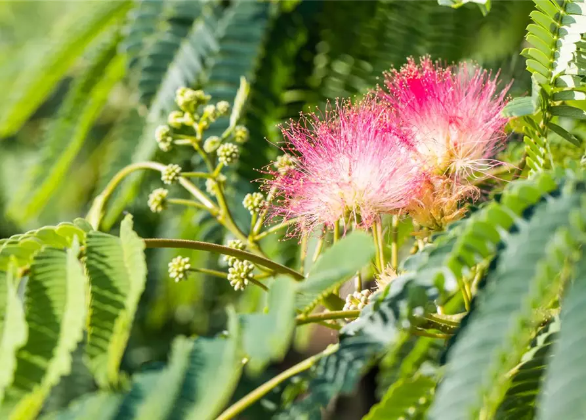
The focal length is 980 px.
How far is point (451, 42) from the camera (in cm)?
39.2
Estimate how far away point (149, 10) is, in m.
0.368
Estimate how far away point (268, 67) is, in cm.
38.7
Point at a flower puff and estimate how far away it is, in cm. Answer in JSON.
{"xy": [345, 167], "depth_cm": 27.1}
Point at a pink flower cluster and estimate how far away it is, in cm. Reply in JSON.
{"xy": [393, 150], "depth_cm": 26.7}
